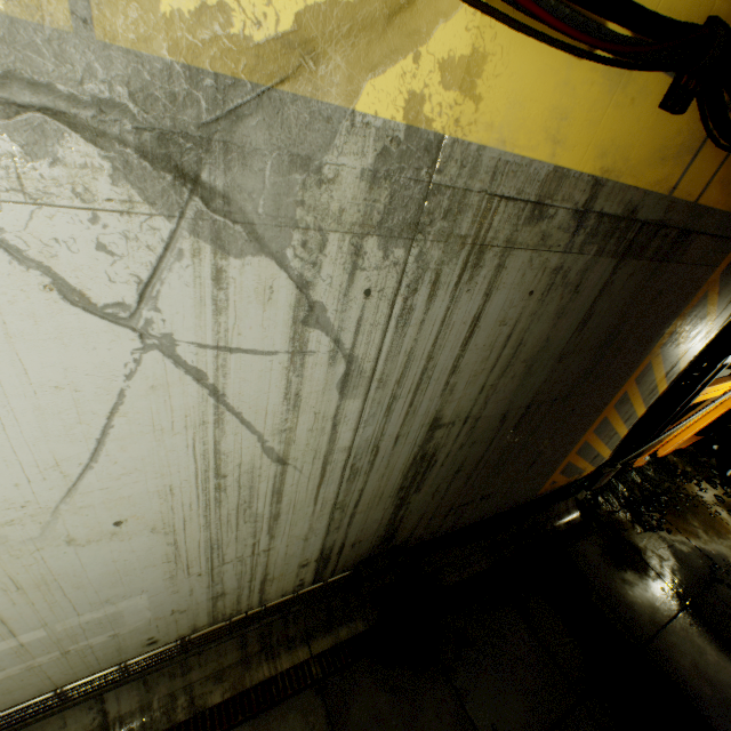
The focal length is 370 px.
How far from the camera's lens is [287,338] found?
6.44ft

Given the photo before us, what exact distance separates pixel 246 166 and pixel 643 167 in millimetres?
2537

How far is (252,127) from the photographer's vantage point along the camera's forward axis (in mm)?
1335

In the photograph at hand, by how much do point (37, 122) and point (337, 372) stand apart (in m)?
1.63

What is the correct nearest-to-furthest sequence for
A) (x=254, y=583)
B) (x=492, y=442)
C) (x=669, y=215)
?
(x=669, y=215)
(x=254, y=583)
(x=492, y=442)

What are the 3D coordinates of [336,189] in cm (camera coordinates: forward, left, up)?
(160, 13, 77)

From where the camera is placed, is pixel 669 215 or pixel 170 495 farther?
pixel 669 215

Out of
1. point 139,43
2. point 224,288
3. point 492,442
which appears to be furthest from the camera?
point 492,442

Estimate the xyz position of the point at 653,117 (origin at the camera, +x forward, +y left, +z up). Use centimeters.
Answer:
(217, -171, 147)

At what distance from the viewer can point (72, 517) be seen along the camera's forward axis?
2051 millimetres

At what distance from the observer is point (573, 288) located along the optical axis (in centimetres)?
288

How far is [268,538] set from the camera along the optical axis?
3.12 meters

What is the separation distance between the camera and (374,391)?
255cm

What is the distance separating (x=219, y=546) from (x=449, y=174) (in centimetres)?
302

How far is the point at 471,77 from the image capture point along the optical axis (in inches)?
61.7

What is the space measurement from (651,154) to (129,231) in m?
3.02

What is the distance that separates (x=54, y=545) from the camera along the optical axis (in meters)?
2.11

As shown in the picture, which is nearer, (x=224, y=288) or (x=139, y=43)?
(x=139, y=43)

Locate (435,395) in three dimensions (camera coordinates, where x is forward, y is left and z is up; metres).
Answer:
(2.93, -0.56, -0.24)

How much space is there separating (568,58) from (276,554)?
397 centimetres

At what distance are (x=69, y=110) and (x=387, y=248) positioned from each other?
1297mm

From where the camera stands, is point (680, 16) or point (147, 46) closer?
point (147, 46)

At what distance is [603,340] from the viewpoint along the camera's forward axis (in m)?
3.67
